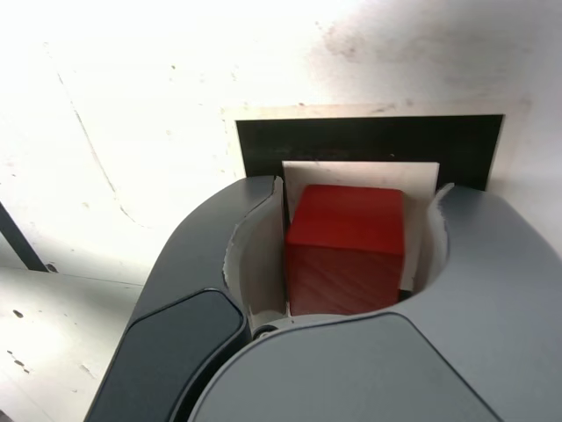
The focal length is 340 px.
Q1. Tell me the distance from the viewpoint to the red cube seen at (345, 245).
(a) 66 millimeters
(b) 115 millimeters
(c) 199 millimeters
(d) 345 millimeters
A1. b

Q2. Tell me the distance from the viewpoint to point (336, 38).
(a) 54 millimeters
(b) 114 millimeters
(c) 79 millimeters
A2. b

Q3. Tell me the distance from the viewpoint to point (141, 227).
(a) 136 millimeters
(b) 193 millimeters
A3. b

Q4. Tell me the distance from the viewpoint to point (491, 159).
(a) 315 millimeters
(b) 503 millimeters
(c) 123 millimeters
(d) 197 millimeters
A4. c

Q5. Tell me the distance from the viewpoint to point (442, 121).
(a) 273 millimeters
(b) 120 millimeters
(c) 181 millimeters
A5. b

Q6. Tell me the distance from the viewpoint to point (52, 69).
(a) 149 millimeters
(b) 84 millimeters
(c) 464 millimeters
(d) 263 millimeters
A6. a

